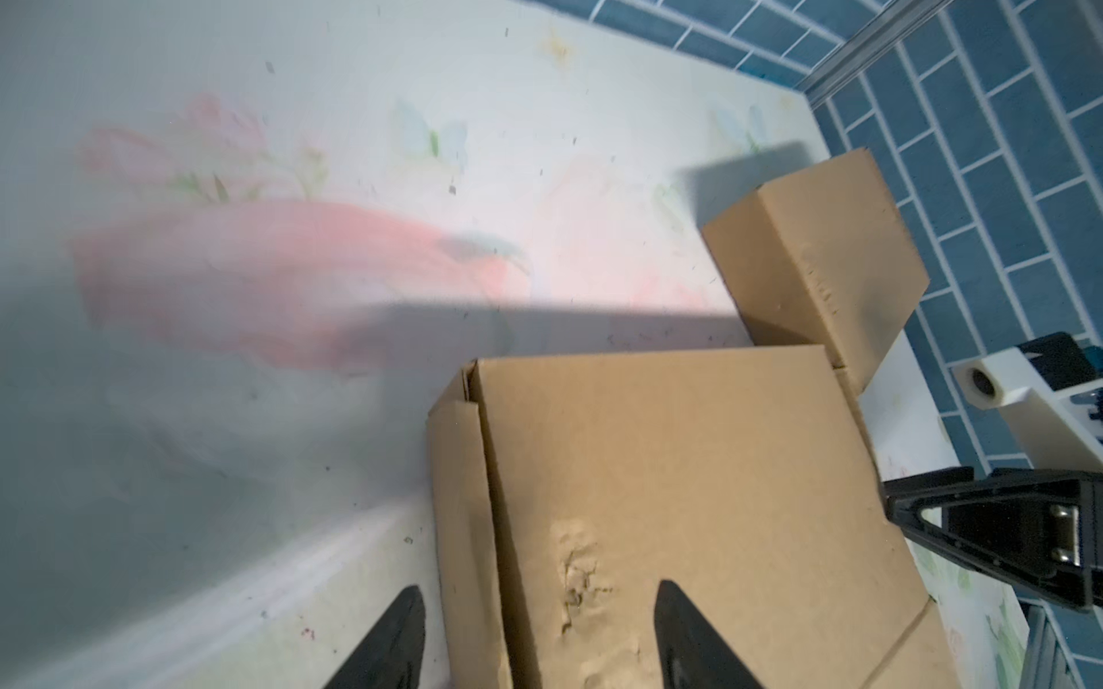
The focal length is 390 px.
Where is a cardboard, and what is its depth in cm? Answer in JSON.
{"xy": [817, 259], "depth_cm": 30.1}
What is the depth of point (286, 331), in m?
0.16
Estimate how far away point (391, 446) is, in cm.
16.8
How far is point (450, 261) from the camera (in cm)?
20.5
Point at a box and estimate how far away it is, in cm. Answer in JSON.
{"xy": [622, 472], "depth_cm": 15.5}
